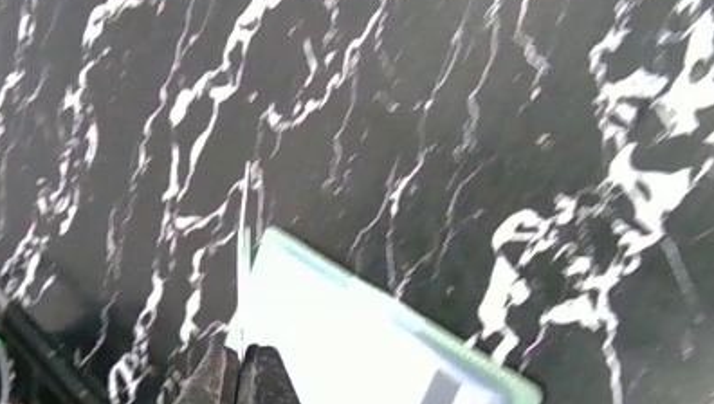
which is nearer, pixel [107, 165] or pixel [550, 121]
In the depth comparison of pixel [107, 165] and pixel [550, 121], the closer one is pixel [550, 121].
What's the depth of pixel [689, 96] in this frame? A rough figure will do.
The distance between the camera and pixel [689, 96] comes out to 28 cm.
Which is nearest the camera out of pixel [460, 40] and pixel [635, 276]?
Of the two, pixel [460, 40] and pixel [635, 276], the one nearest the camera is pixel [635, 276].
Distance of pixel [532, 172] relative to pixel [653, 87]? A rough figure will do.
Measured in 3D, the distance from pixel [653, 87] to pixel [532, 172] is 5 cm.
